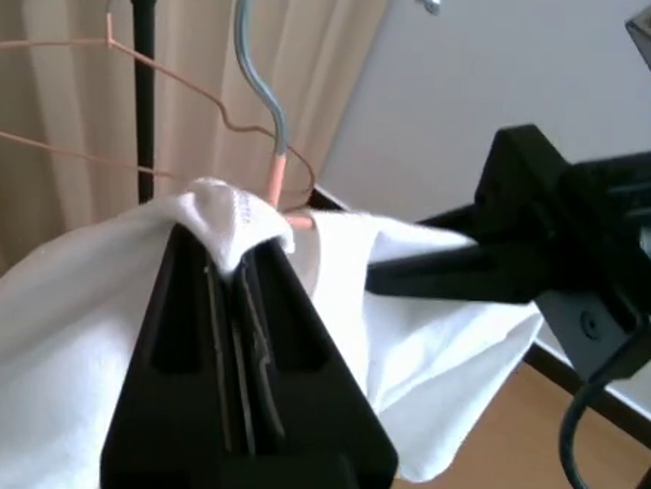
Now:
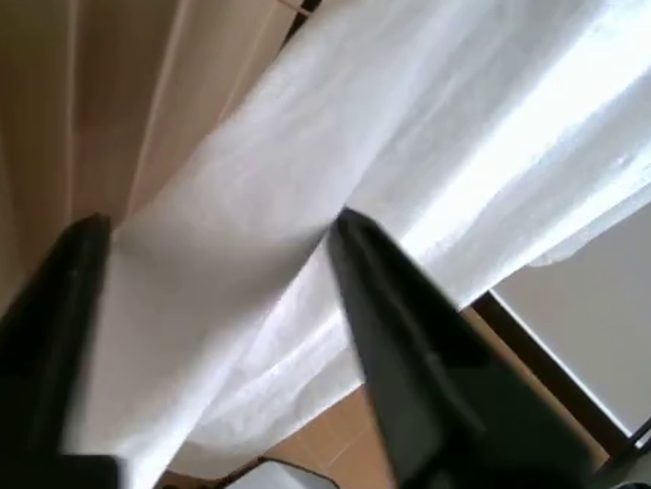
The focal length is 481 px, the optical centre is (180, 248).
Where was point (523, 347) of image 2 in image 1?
[551, 374]
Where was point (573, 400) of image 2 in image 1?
[625, 426]
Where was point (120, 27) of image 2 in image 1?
[0, 191]
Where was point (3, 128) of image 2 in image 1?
out of view
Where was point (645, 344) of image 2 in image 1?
out of view
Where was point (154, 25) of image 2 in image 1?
[36, 178]
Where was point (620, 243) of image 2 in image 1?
hidden
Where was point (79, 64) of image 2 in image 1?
out of view
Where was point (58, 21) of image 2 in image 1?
out of view
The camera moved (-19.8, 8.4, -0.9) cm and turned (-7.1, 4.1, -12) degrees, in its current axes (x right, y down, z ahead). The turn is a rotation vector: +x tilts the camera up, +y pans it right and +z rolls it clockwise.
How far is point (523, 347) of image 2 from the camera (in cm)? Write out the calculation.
Match in image 1: (551, 374)
Lens distortion: small
Corrected for the turn = (551, 374) rotated by (7.1, -4.1, 12) degrees = (463, 372)
Parallax in x = 463 − 523 = -60 px
Pixels from centre = 463 − 180 = 283 px
Depth = (focal length × move right − pixels from centre × move ahead) ÷ parallax = (481 × (-19.8) − 283 × (-0.9)) ÷ (-60) = (-9523.8 − (-254.7)) ÷ (-60) = -9269.1 ÷ (-60) = 154.5 cm
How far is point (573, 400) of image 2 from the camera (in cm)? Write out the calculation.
Match in image 1: (625, 426)
Lens distortion: too large to triangulate
Estimated depth ≈ 147.1 cm
